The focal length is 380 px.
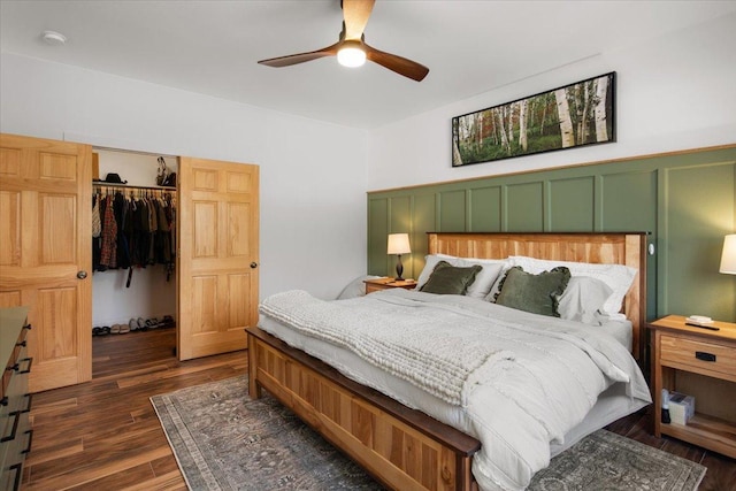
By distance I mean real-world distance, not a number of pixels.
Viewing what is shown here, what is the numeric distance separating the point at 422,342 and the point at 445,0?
6.81 feet

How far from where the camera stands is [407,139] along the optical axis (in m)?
4.85

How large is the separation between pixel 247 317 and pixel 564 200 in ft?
11.1

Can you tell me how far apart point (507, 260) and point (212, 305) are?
9.69 ft

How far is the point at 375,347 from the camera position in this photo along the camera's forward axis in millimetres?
1847

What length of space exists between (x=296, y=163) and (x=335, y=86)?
1250mm

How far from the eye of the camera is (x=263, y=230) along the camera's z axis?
14.8 ft

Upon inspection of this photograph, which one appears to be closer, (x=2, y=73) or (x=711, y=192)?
(x=711, y=192)

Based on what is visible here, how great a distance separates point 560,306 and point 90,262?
380 cm

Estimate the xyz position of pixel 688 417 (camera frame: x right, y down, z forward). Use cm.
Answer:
(205, 110, 245)

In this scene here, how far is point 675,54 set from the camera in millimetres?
2754

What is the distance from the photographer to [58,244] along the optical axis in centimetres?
316

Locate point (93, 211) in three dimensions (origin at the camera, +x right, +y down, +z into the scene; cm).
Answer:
(-329, -41, 459)

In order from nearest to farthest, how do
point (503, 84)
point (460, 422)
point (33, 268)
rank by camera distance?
point (460, 422) < point (33, 268) < point (503, 84)

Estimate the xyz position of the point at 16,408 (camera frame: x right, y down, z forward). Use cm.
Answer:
(-156, 73, 170)

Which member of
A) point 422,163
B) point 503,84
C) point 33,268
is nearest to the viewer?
point 33,268

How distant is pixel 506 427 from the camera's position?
54.0 inches

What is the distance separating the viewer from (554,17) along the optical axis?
2.57m

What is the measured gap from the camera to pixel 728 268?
223cm

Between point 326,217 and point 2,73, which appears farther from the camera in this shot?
point 326,217

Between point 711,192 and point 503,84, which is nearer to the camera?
point 711,192

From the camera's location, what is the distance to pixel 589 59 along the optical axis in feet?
10.4

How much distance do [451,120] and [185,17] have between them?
2.76 metres
